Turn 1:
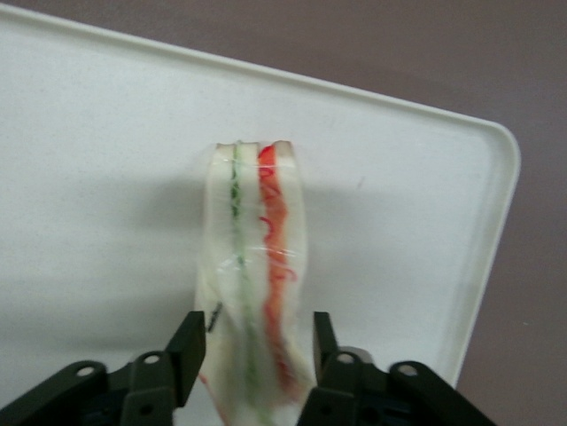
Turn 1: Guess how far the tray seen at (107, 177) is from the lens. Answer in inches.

7.6

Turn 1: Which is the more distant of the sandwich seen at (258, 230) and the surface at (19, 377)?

surface at (19, 377)

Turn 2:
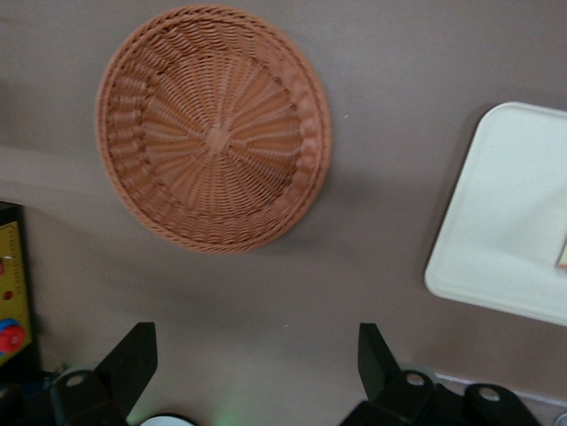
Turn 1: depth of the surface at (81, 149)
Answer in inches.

7.4

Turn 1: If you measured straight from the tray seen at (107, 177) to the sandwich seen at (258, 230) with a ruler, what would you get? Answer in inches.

3.7

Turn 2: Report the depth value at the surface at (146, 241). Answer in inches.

20.9

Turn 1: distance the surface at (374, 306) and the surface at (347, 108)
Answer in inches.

5.7

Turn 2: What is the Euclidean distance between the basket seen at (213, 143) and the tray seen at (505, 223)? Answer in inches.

15.7

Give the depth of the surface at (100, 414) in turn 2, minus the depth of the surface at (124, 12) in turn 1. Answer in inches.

-3.8

